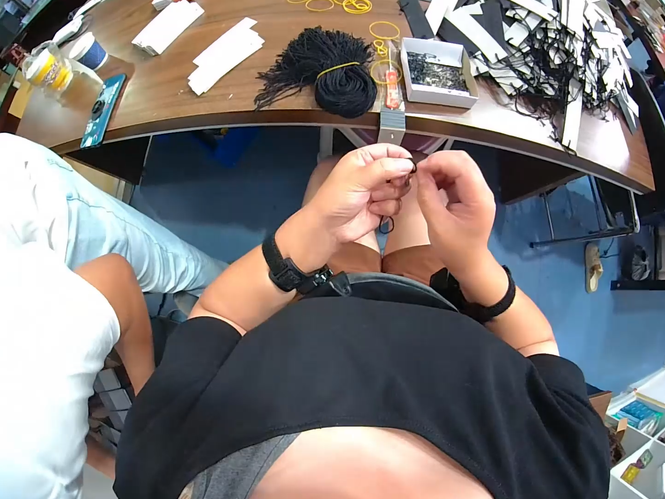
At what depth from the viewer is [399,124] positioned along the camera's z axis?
1.076ft

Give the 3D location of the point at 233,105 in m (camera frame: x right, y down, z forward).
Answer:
(-0.140, -0.204, 0.351)

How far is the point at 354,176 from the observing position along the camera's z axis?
244mm

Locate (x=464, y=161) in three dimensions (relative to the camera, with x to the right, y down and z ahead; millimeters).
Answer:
(109, -72, 208)

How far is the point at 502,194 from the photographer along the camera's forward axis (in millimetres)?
1068

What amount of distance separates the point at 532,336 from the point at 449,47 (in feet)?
1.363

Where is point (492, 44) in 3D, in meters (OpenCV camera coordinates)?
(0.246, -0.313, 0.299)

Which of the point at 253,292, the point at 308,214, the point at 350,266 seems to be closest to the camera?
the point at 308,214

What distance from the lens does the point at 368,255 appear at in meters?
0.531

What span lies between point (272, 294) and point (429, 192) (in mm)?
195

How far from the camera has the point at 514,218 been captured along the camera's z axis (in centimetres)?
109.1

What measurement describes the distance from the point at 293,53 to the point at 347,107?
127 millimetres

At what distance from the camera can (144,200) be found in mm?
1163

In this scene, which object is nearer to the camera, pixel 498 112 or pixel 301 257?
pixel 301 257

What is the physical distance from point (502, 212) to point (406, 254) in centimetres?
90.6

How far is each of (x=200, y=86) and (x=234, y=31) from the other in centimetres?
12.3

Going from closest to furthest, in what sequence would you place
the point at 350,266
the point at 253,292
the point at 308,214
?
the point at 308,214
the point at 253,292
the point at 350,266

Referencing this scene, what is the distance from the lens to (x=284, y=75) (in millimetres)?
348

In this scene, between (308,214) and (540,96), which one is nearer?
(308,214)

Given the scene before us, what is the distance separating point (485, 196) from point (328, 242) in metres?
0.156

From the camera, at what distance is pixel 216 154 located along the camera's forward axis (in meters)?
1.063

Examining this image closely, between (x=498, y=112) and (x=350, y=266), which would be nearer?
(x=498, y=112)

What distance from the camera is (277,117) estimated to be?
0.358 metres
